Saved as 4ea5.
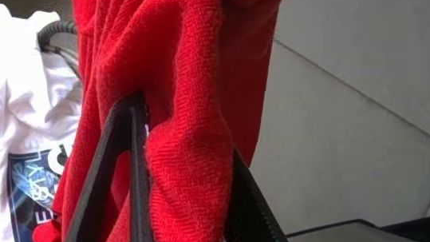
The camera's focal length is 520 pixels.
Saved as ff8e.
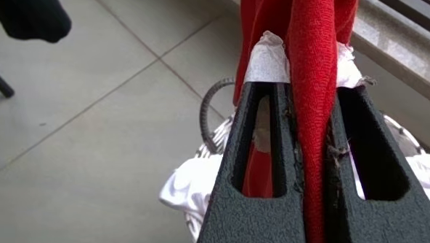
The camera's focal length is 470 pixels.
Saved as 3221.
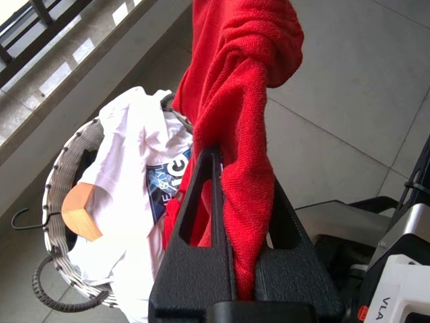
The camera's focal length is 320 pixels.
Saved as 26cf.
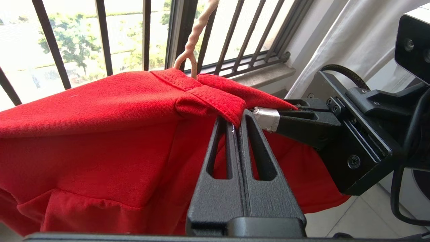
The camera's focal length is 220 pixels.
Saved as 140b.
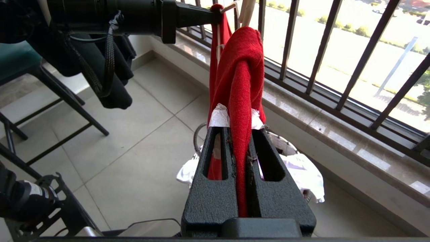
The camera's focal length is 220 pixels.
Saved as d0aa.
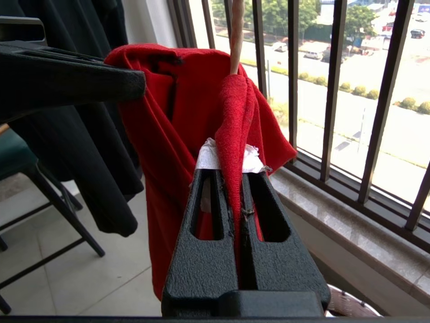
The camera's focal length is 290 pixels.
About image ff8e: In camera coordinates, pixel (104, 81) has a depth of 1334 millimeters.
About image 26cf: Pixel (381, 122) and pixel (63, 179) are 212 millimeters apart.
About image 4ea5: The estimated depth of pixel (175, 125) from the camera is 94 millimeters.
